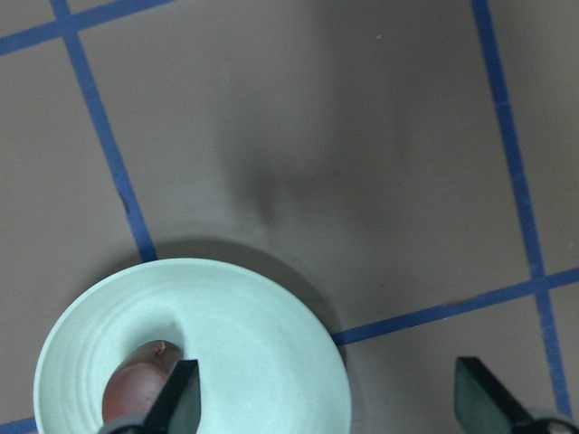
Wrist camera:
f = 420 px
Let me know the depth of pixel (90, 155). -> 26.2 centimetres.
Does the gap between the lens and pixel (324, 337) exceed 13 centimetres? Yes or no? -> Yes.
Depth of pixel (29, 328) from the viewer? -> 28.0 centimetres.
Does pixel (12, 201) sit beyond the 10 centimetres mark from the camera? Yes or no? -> Yes.
